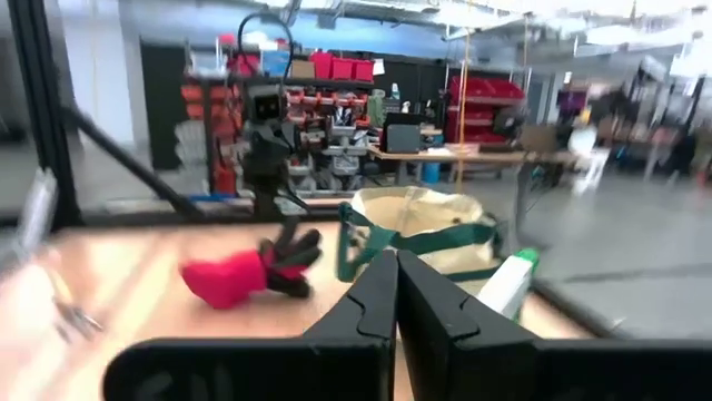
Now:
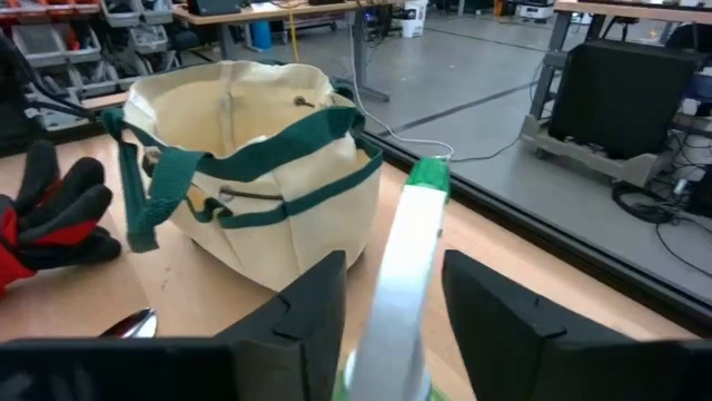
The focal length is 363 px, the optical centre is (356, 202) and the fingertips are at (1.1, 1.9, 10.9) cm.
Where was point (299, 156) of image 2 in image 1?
[450, 247]
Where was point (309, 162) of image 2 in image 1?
[455, 253]
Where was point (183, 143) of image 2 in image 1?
[383, 224]
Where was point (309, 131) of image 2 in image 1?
[459, 233]
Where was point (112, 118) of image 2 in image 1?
[345, 207]
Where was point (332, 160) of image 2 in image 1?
[471, 257]
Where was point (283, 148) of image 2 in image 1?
[441, 239]
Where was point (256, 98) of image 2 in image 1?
[425, 213]
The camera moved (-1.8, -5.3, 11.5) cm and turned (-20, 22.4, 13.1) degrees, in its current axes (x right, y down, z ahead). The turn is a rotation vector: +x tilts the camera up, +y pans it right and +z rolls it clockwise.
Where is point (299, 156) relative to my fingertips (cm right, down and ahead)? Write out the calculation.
Match in image 1: (450, 247)
Lens distortion: small
Without the rotation = (450, 247) rotated by (20, -22.4, -13.1) degrees = (299, 112)
Parallax in y = 112 - 156 = -44 px
Pixels from centre = 112 - 202 = -90 px
Depth = (focal length * move down - pixels from centre * move ahead) / parallax = (363 * (-5.3) - (-90) * 11.5) / (-44) = (-1923.9 - (-1035)) / (-44) = -888.9 / (-44) = 20.2 cm
Right of the camera = (x - centre x) * depth / focal length = (299 - 356) * 20.2 / 363 = -3.2 cm
Down from the camera = (y - centre y) * depth / focal length = (156 - 202) * 20.2 / 363 = -2.6 cm
Offset = (right, down, depth) - fingertips = (-3.2, -2.6, 20.2) - (1.1, 1.9, 10.9) = (-4.3, -4.5, 9.3) cm
Between the fingers? no
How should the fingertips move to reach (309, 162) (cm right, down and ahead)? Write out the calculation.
Match in image 1: (455, 253)
Lens distortion: small
Without the rotation = (455, 253) rotated by (20, -22.4, -13.1) degrees = (305, 117)
Parallax in y = 117 - 162 = -45 px
Pixels from centre = 117 - 202 = -85 px
Depth = (focal length * move down - pixels from centre * move ahead) / parallax = (363 * (-5.3) - (-85) * 11.5) / (-45) = (-1923.9 - (-977.5)) / (-45) = -946.4 / (-45) = 21.0 cm
Right of the camera = (x - centre x) * depth / focal length = (309 - 356) * 21.0 / 363 = -2.7 cm
Down from the camera = (y - centre y) * depth / focal length = (162 - 202) * 21.0 / 363 = -2.3 cm
Offset = (right, down, depth) - fingertips = (-2.7, -2.3, 21.0) - (1.1, 1.9, 10.9) = (-3.8, -4.2, 10.1) cm
Between the fingers? no
